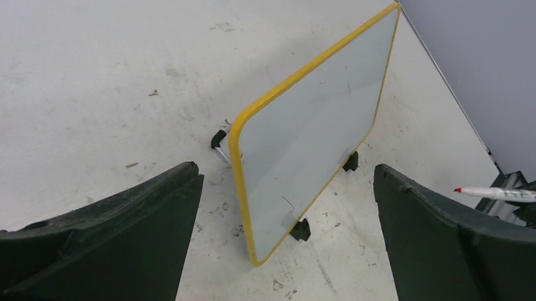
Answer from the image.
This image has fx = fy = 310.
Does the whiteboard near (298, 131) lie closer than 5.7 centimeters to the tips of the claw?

nope

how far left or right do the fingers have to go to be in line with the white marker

19.9 centimeters right

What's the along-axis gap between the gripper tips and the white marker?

4.6 centimeters

